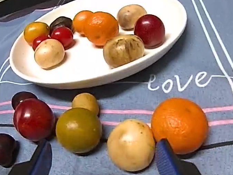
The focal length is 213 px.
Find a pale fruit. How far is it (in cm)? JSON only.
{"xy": [130, 146], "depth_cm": 14.2}
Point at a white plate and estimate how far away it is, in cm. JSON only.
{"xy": [83, 79], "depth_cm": 19.6}
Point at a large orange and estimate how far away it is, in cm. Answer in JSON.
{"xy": [179, 124], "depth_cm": 13.7}
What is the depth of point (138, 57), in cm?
21.7
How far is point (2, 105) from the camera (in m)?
0.256
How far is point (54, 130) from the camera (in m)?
0.205
